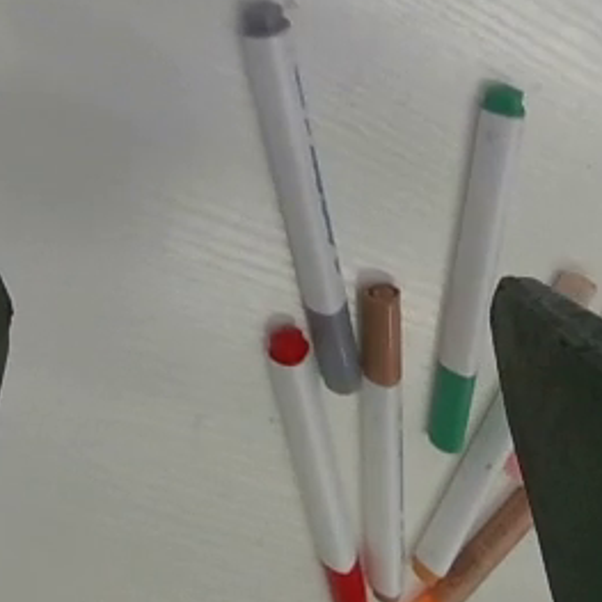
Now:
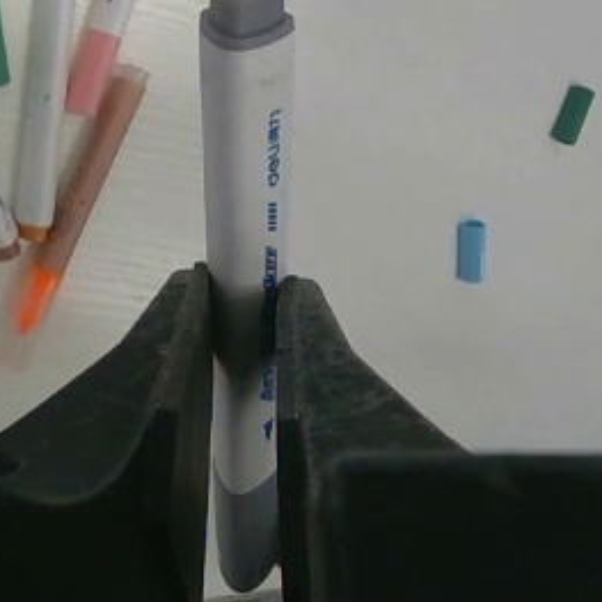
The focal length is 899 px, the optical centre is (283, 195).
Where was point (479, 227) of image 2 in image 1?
out of view
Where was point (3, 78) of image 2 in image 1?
[458, 447]
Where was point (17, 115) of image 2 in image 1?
[449, 470]
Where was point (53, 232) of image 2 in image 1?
[456, 577]
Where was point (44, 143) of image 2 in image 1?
[475, 503]
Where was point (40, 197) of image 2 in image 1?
[447, 545]
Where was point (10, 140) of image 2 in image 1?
[442, 488]
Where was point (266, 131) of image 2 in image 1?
moved
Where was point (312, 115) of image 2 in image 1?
out of view
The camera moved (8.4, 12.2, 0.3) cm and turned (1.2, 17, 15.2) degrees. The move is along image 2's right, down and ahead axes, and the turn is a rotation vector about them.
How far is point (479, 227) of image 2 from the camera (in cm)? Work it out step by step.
Same point in image 1: out of view, so can't triangulate
Depth ≈ 44.6 cm
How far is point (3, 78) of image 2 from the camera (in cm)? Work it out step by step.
Same point in image 1: (458, 447)
Lens distortion: small
Corrected for the turn = (458, 447) rotated by (-1.2, -17, -15.2) degrees = (253, 442)
Parallax in y = 442 - 78 = 364 px
Pixels from centre = 442 - 195 = 247 px
Depth = (focal length · move down - pixels from centre · move ahead) / parallax = (899 · 12.2 - 247 · 0.3) / 364 = (10967.8 - 74.1) / 364 = 10893.7 / 364 = 29.9 cm
